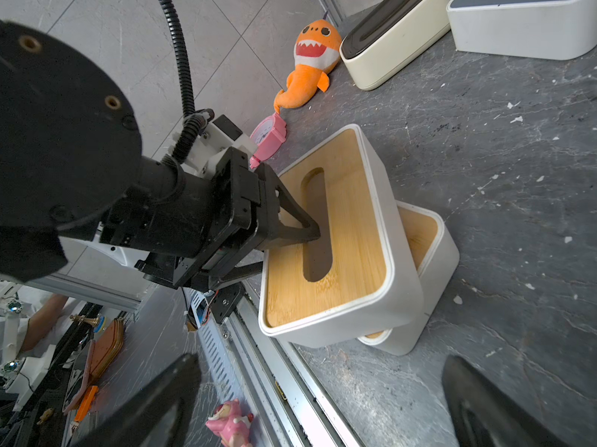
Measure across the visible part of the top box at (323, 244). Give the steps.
Physical span ~ 17.3 cm
Edge pixels: (298, 160), (351, 338)
Span in pixels = sqrt((351 - 298)**2 + (338 - 160)**2) = 186 px
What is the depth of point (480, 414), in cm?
7.7
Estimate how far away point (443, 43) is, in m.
0.422
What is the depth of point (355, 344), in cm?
27.4
